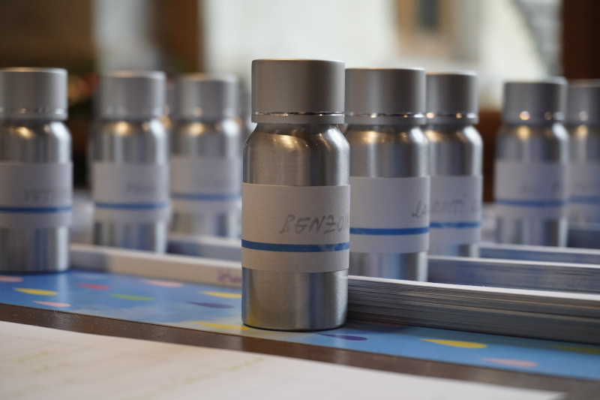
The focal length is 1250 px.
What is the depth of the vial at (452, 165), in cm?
53.5
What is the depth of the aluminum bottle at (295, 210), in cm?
42.4
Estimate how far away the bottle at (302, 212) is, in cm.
42.4
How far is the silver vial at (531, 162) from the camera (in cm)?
62.4
